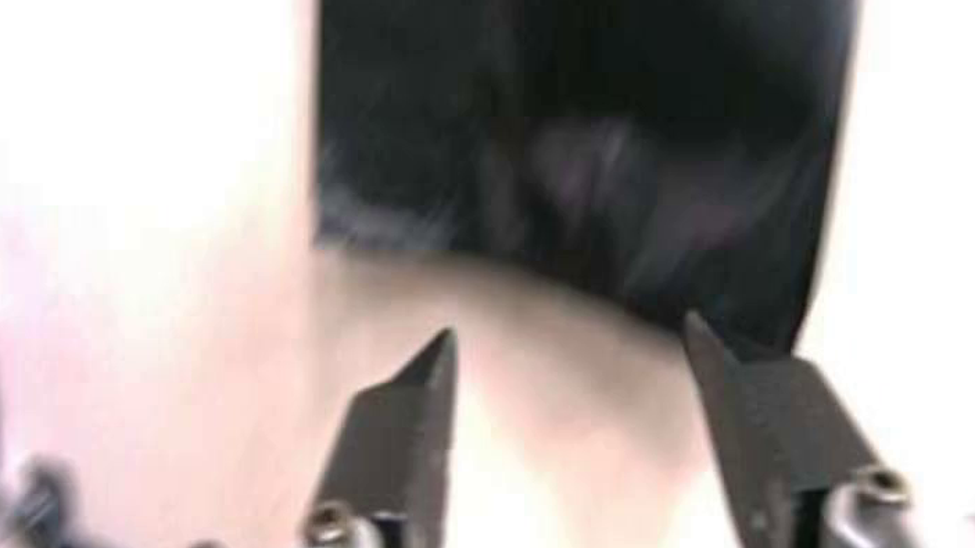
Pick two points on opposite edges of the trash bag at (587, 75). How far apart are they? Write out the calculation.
Actual size ≈ 30.1 cm
Edge pixels: (321, 73), (845, 78)
Size in the image = √((845 - 321)² + (78 - 73)²) = 524 px
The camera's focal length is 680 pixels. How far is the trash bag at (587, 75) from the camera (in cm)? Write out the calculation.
Depth = focal length × actual size / size in the image = 680 × 30.1 / 524 = 39.1 cm
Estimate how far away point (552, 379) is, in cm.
49.0
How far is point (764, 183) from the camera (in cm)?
33.1
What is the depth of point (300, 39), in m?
0.491
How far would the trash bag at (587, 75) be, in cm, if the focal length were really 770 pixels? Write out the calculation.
Depth = focal length × actual size / size in the image = 770 × 30.1 / 524 = 44.2 cm
